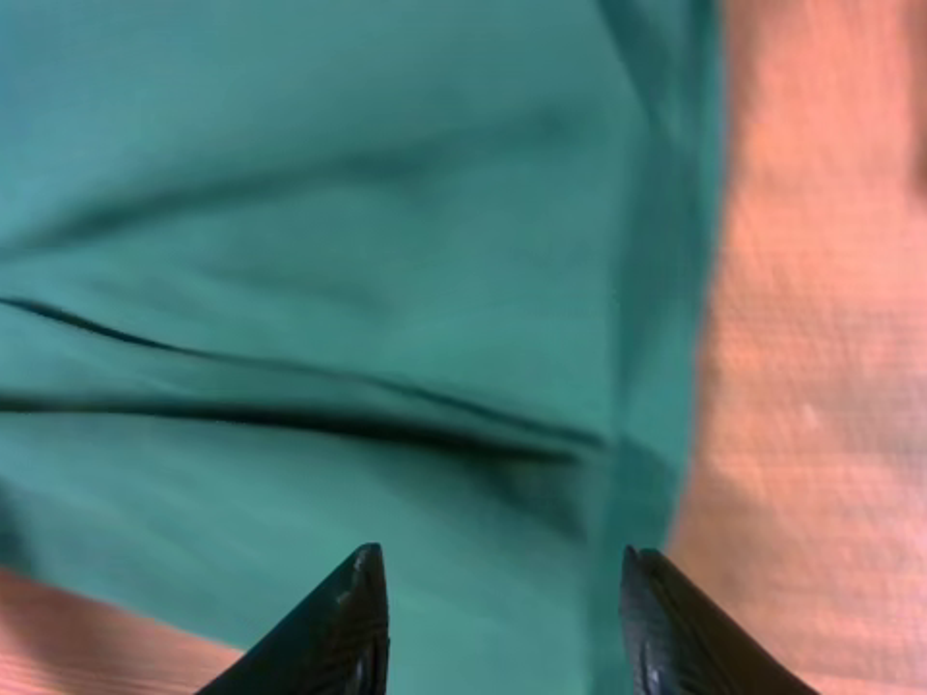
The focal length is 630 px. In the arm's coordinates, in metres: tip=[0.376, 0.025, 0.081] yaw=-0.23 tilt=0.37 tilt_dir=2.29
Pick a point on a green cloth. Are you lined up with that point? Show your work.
Green cloth: at (313, 230)
Spot straight below the gripper: (618, 398)
Offset right in the picture: about -0.102 m
Offset up in the picture: about 0.047 m
Picture right, in the arm's axes = (cos(yaw), sin(yaw)) = (cos(-0.23), sin(-0.23)) = (0.974, -0.228)
Picture up, in the arm's axes = (-sin(yaw), cos(yaw)) = (0.228, 0.974)
Move = offset right * picture right + offset up * picture up = -0.102 * (0.974, -0.228) + 0.047 * (0.228, 0.974) = (-0.089, 0.069) m
Target = tip + move = (0.376, 0.025) + (-0.089, 0.069) = (0.287, 0.094) m
Distance to move = sqrt((-0.089)^2 + 0.069^2) = 0.113 m
Lined up (within 0.02 m)? 0.113 >= 0.02, so no
